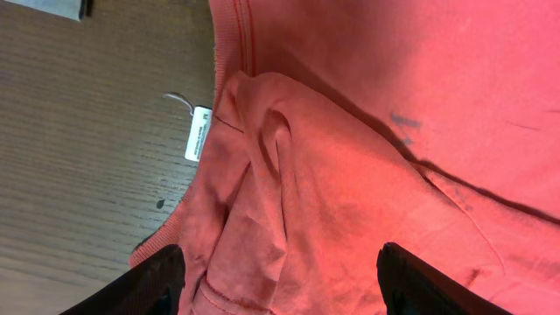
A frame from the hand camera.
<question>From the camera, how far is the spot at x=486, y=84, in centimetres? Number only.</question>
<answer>17.6</answer>
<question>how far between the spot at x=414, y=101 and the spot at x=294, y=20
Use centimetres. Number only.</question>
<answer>8.8</answer>
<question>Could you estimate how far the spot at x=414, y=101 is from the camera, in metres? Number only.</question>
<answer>0.175</answer>
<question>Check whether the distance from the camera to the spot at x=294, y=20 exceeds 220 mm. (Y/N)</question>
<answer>N</answer>
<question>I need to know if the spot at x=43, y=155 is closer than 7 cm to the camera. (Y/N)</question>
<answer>N</answer>
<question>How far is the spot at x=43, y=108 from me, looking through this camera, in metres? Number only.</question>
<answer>0.157</answer>
